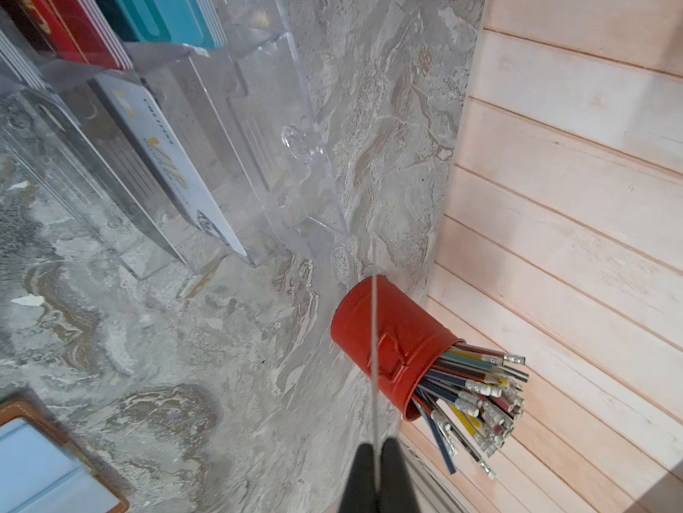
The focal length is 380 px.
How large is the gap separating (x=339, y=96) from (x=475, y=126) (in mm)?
213

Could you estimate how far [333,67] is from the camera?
26.2cm

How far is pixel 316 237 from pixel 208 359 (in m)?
0.129

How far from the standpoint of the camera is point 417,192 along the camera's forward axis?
0.399 metres

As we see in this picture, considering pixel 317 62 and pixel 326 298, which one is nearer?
pixel 317 62

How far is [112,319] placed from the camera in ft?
0.841

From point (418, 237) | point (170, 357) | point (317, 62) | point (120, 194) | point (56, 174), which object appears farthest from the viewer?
point (418, 237)

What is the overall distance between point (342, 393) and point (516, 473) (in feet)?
1.069

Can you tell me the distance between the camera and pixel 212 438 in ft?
1.260

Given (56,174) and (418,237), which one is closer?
(56,174)

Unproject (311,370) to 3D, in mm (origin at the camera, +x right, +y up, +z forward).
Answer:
(-31, -120, 440)

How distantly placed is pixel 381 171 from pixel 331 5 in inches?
5.48

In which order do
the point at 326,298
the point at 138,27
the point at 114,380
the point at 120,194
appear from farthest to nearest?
the point at 326,298 > the point at 114,380 > the point at 120,194 > the point at 138,27

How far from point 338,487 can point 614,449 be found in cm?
45.6

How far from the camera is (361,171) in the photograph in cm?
33.0

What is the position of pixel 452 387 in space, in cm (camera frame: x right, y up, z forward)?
(9.5, -10.3, 31.4)

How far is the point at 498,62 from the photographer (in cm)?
37.2

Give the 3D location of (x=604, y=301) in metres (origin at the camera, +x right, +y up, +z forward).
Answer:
(0.283, -0.045, 0.380)

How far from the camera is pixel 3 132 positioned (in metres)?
0.179

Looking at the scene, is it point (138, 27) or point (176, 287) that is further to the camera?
point (176, 287)

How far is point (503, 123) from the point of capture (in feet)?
1.287

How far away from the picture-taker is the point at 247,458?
44.5 cm

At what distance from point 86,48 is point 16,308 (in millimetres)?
153
